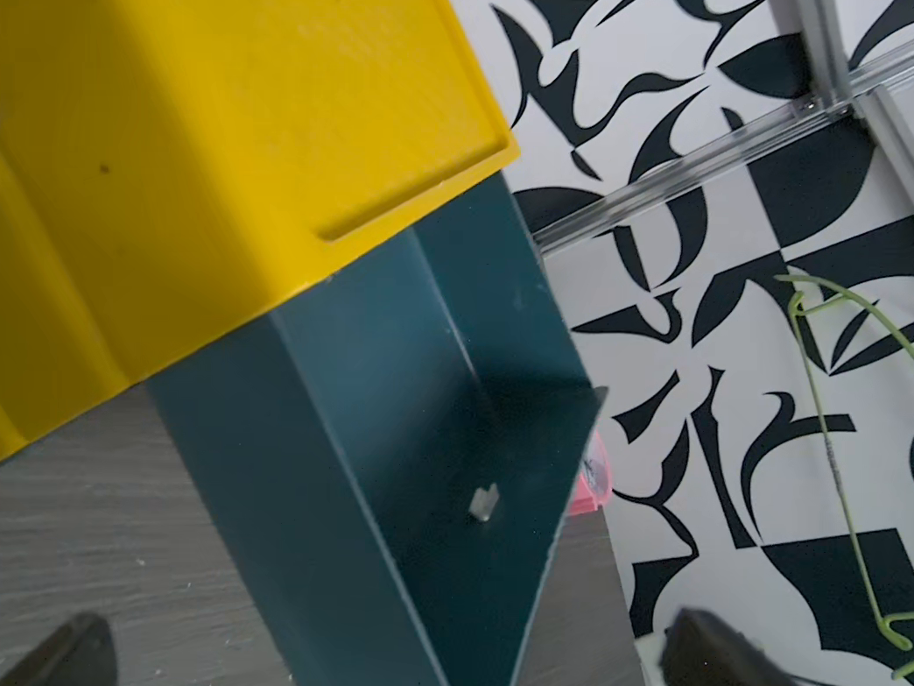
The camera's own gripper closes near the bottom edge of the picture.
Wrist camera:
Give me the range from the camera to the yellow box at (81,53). 0.132 m
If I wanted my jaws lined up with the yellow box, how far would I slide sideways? left 0.067 m
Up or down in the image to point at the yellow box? up
